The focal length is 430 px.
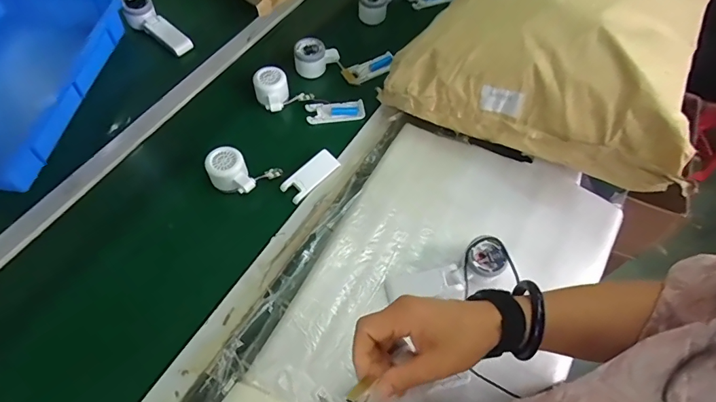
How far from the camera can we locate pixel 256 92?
30.11 inches

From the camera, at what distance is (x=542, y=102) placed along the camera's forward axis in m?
0.593

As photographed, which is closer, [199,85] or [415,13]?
[199,85]

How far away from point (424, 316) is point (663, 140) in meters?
0.423

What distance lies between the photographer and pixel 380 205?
67.4 cm

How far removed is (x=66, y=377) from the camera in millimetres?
694

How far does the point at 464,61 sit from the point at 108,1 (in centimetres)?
68.9

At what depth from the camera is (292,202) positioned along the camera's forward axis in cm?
68.7

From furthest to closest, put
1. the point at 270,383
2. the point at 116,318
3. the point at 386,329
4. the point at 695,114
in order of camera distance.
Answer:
the point at 695,114, the point at 116,318, the point at 270,383, the point at 386,329

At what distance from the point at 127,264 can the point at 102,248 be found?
50 millimetres

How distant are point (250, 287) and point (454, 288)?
28.6 centimetres

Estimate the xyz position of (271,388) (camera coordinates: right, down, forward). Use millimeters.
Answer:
(-109, 237, 539)

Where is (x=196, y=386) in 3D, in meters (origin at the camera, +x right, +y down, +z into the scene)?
(-0.205, 0.236, 0.543)

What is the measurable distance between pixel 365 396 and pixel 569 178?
0.540 meters

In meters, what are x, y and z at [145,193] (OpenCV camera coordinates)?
(-0.389, -0.014, 0.782)

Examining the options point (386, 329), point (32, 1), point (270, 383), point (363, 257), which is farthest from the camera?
point (32, 1)

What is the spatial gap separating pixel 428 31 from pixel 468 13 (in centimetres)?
6.5

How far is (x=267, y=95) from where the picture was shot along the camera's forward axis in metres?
0.747

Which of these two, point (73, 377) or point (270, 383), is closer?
point (270, 383)

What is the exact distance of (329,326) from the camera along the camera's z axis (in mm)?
585

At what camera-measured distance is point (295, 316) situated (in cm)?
59.2

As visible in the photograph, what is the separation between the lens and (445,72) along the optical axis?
0.649m

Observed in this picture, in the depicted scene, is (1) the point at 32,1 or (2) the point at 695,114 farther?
(2) the point at 695,114
